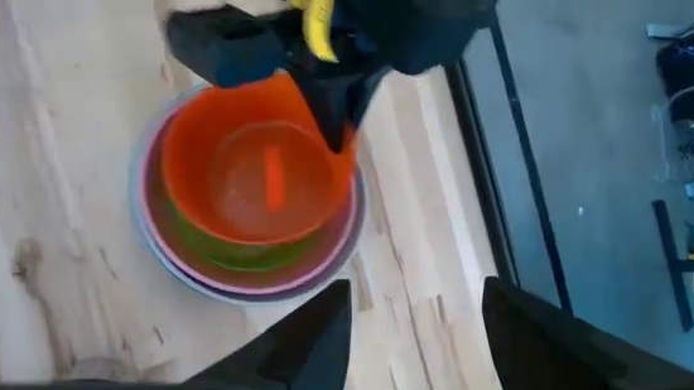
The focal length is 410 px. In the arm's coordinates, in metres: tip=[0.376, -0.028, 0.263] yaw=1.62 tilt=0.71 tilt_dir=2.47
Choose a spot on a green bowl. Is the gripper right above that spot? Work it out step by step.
Green bowl: at (255, 254)
Spot straight below the gripper: (256, 290)
Error right in the picture ~ 0.000 m
Error up in the picture ~ 0.026 m
Picture right, in the arm's axes = (cos(yaw), sin(yaw)) = (cos(1.62), sin(1.62)) = (-0.049, 0.999)
Picture up, in the arm's axes = (-sin(yaw), cos(yaw)) = (-0.999, -0.049)
Move = error right * picture right + error up * picture up = 0.000 * (-0.049, 0.999) + 0.026 * (-0.999, -0.049) = (-0.026, -0.001) m
Goal = tip + move = (0.376, -0.028) + (-0.026, -0.001) = (0.350, -0.029) m
Length of the move = sqrt((-0.026)**2 + (-0.001)**2) = 0.026 m
Lined up (within 0.02 m)? 0.026 >= 0.02, so no
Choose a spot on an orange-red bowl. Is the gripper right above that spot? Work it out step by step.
Orange-red bowl: at (251, 177)
Spot straight below the gripper: (256, 290)
Error right in the picture ~ -0.006 m
Error up in the picture ~ 0.082 m
Picture right, in the arm's axes = (cos(yaw), sin(yaw)) = (cos(1.62), sin(1.62)) = (-0.049, 0.999)
Picture up, in the arm's axes = (-sin(yaw), cos(yaw)) = (-0.999, -0.049)
Move = error right * picture right + error up * picture up = -0.006 * (-0.049, 0.999) + 0.082 * (-0.999, -0.049) = (-0.082, -0.010) m
Goal = tip + move = (0.376, -0.028) + (-0.082, -0.010) = (0.294, -0.038) m
Length of the move = sqrt((-0.082)**2 + (-0.010)**2) = 0.083 m
Lined up (within 0.02 m)? 0.083 >= 0.02, so no
